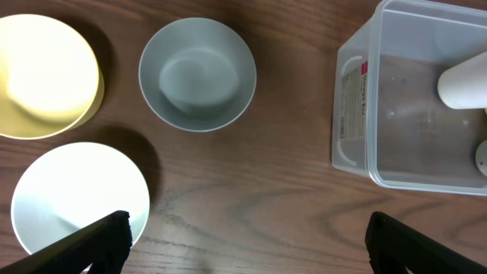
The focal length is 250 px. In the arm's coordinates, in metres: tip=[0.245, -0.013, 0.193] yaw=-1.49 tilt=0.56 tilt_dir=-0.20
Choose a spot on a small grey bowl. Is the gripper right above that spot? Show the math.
Small grey bowl: at (197, 74)
Going straight down, the gripper lands at: (214, 178)
Offset right in the image ≈ -0.024 m
Offset up in the image ≈ 0.125 m
Image right, in the arm's axes = (cos(yaw), sin(yaw)) = (cos(-1.49), sin(-1.49)) = (0.081, -0.997)
Image up, in the arm's axes = (-sin(yaw), cos(yaw)) = (0.997, 0.081)
Move = offset right × image right + offset up × image up = -0.024 × (0.081, -0.997) + 0.125 × (0.997, 0.081) = (0.123, 0.034) m
New position = tip + move = (0.245, -0.013) + (0.123, 0.034) = (0.368, 0.021) m
Length of the move = √(0.123² + 0.034²) = 0.128 m
Lined up (within 0.02 m)? 0.128 ≥ 0.02, so no
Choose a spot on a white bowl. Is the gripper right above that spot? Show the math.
White bowl: at (76, 193)
Going straight down, the gripper lands at: (214, 178)
Offset right in the image ≈ -0.153 m
Offset up in the image ≈ -0.016 m
Image right, in the arm's axes = (cos(yaw), sin(yaw)) = (cos(-1.49), sin(-1.49)) = (0.081, -0.997)
Image up, in the arm's axes = (-sin(yaw), cos(yaw)) = (0.997, 0.081)
Move = offset right × image right + offset up × image up = -0.153 × (0.081, -0.997) + (-0.016) × (0.997, 0.081) = (-0.028, 0.151) m
New position = tip + move = (0.245, -0.013) + (-0.028, 0.151) = (0.217, 0.138) m
Length of the move = √((-0.028)² + 0.151²) = 0.154 m
Lined up (within 0.02 m)? 0.154 ≥ 0.02, so no
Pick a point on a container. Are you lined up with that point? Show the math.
Container: at (358, 99)
Going straight down, the gripper lands at: (214, 178)
Offset right in the image ≈ 0.138 m
Offset up in the image ≈ 0.086 m
Image right, in the arm's axes = (cos(yaw), sin(yaw)) = (cos(-1.49), sin(-1.49)) = (0.081, -0.997)
Image up, in the arm's axes = (-sin(yaw), cos(yaw)) = (0.997, 0.081)
Move = offset right × image right + offset up × image up = 0.138 × (0.081, -0.997) + 0.086 × (0.997, 0.081) = (0.097, -0.131) m
New position = tip + move = (0.245, -0.013) + (0.097, -0.131) = (0.342, -0.144) m
Length of the move = √(0.097² + (-0.131)²) = 0.163 m
Lined up (within 0.02 m)? 0.163 ≥ 0.02, so no
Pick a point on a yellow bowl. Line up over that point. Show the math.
Yellow bowl: at (42, 76)
Going straight down, the gripper lands at: (214, 178)
Offset right in the image ≈ -0.193 m
Offset up in the image ≈ 0.114 m
Image right, in the arm's axes = (cos(yaw), sin(yaw)) = (cos(-1.49), sin(-1.49)) = (0.081, -0.997)
Image up, in the arm's axes = (-sin(yaw), cos(yaw)) = (0.997, 0.081)
Move = offset right × image right + offset up × image up = -0.193 × (0.081, -0.997) + 0.114 × (0.997, 0.081) = (0.098, 0.202) m
New position = tip + move = (0.245, -0.013) + (0.098, 0.202) = (0.343, 0.189) m
Length of the move = √(0.098² + 0.202²) = 0.225 m
Lined up before the move (within 0.02 m)? 0.225 ≥ 0.02, so no
